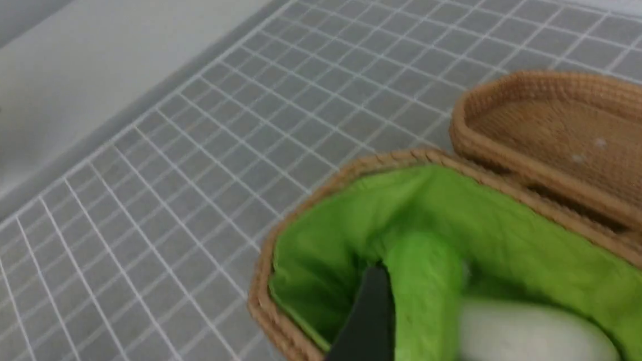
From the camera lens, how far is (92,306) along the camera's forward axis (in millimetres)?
564

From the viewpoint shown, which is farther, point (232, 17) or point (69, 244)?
point (232, 17)

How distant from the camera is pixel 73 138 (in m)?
0.70

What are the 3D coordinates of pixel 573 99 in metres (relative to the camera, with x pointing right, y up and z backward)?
(0.221, 0.071, -0.438)

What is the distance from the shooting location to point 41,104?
783 millimetres

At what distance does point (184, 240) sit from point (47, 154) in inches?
10.15

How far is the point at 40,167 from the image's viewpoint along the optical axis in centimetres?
67.4

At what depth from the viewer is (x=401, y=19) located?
0.70m

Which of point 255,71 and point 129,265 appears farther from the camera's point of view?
point 255,71

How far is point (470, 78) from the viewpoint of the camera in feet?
1.87

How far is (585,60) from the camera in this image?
0.52 meters

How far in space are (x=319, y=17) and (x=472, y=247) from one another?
1.774 feet

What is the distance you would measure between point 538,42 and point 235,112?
0.39 m

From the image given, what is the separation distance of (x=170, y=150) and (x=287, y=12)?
310 millimetres

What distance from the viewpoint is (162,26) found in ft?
2.74

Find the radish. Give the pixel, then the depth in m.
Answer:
(532, 337), 0.309 m

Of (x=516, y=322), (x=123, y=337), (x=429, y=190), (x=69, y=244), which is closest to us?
(x=516, y=322)

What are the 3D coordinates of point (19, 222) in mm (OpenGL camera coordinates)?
(-414, -58, -721)
